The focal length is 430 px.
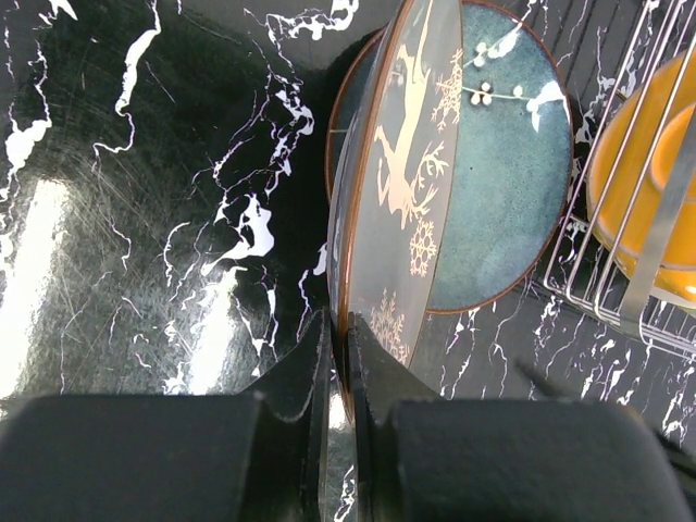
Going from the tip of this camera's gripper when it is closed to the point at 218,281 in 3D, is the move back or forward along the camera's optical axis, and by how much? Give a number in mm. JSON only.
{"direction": "forward", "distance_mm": 116}

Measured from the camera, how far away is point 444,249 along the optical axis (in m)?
0.321

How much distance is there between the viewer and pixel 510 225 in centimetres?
33.9

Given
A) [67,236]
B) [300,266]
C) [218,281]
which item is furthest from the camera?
[300,266]

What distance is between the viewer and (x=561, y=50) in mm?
345

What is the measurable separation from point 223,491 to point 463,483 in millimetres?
21

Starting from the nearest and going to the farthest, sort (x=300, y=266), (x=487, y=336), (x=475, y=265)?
(x=300, y=266)
(x=475, y=265)
(x=487, y=336)

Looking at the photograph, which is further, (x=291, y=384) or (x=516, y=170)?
(x=516, y=170)

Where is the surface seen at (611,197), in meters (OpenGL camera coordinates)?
(0.199, 0.051, -0.318)

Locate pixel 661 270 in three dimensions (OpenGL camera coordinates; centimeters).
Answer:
(20.4, -0.3, -27.4)

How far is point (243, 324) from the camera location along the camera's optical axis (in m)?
0.278

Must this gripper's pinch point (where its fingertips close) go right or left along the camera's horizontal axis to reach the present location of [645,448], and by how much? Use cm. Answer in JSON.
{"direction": "right", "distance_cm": 2.5}

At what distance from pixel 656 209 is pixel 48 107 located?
370 millimetres

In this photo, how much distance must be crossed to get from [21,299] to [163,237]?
7.8cm

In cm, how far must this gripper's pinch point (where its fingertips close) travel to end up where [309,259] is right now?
14.3

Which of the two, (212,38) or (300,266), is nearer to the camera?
(212,38)

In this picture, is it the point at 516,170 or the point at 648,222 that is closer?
the point at 648,222

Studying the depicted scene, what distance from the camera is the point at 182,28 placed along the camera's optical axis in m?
0.228

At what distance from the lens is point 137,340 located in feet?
0.826

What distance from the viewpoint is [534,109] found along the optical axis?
322 millimetres

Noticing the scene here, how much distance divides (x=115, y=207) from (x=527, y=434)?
0.820 feet

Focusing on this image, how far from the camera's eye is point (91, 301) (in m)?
0.237

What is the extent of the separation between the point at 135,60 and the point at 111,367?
0.173 metres

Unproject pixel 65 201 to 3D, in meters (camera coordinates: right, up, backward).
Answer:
(-0.150, 0.034, -0.222)

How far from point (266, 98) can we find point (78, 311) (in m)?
0.164

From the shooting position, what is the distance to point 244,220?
0.264 meters

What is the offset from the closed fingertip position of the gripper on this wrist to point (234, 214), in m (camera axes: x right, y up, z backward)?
(-0.069, 0.050, -0.112)
